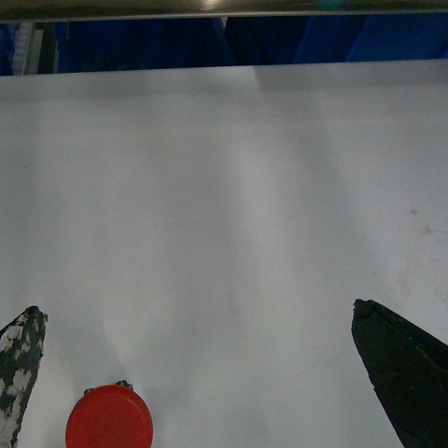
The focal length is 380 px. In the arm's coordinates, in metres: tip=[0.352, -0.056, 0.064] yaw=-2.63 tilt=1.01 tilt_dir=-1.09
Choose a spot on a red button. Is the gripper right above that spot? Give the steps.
Red button: pixel (109, 420)
Where the gripper would land: (173, 381)
Error right in the picture: about -0.031 m
Error up in the picture: about -0.023 m
Picture right, in the arm's axes = (cos(yaw), sin(yaw)) = (cos(-2.63), sin(-2.63)) = (-0.872, -0.490)
Picture up, in the arm's axes = (-sin(yaw), cos(yaw)) = (0.490, -0.872)
Move = error right * picture right + error up * picture up = -0.031 * (-0.872, -0.490) + (-0.023) * (0.490, -0.872) = (0.016, 0.035) m
Goal = tip + move = (0.352, -0.056) + (0.016, 0.035) = (0.368, -0.021) m
Length of the move = sqrt(0.016^2 + 0.035^2) = 0.038 m
Lined up (within 0.02 m)? 0.038 >= 0.02, so no
